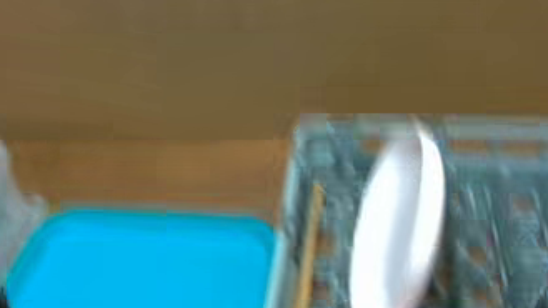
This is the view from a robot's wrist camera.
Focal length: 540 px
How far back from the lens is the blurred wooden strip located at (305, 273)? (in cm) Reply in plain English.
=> The depth of the blurred wooden strip located at (305, 273) is 56.2 cm.
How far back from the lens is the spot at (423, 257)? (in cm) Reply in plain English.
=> The depth of the spot at (423, 257) is 39.0 cm.
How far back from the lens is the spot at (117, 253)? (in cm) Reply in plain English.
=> The depth of the spot at (117, 253) is 62.9 cm.
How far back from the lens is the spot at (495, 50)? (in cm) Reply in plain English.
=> The depth of the spot at (495, 50) is 64.3 cm.
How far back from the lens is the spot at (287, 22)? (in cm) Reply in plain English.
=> The depth of the spot at (287, 22) is 64.7 cm.
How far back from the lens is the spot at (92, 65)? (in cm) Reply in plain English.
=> The depth of the spot at (92, 65) is 72.4 cm.
